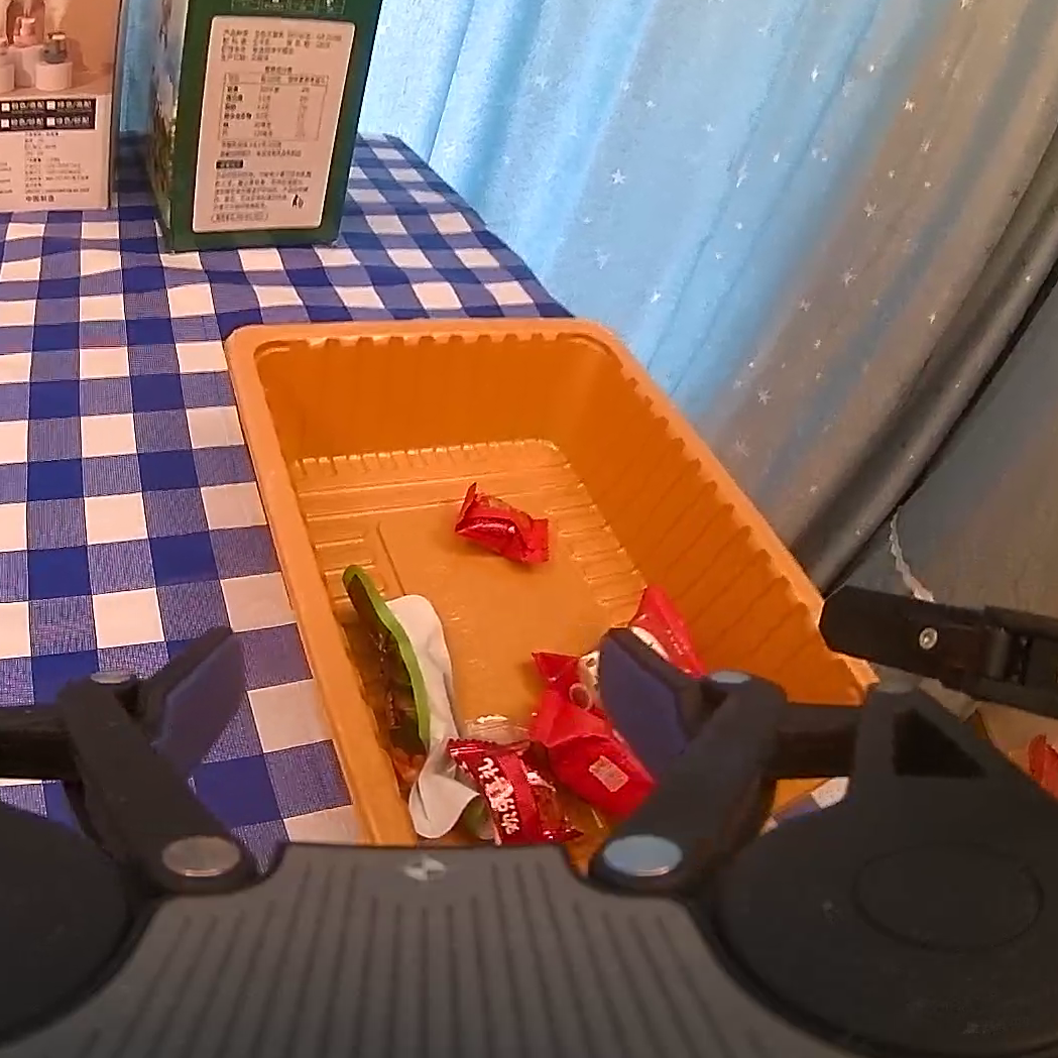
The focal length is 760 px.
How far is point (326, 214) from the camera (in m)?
0.524
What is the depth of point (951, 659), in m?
0.146
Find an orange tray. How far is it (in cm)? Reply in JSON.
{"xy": [372, 427], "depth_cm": 38.6}
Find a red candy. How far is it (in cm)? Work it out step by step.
Location: (490, 522)
Edge pixels: (462, 506), (547, 549)
Size in the image = √((547 - 462)² + (549 - 506)²) = 95 px
Physical size ≈ 4.7 cm
Depth = focal length × physical size / size in the image = 760 × 4.7 / 95 = 37.6 cm
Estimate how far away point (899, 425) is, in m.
1.110
